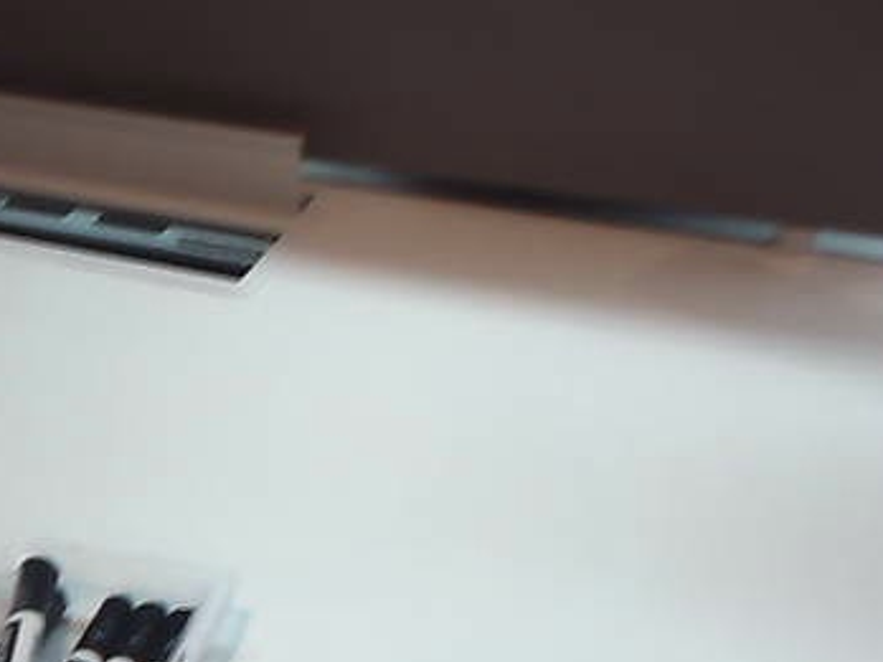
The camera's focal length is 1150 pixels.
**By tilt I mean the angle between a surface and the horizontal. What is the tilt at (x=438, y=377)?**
0°

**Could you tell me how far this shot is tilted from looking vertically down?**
56°

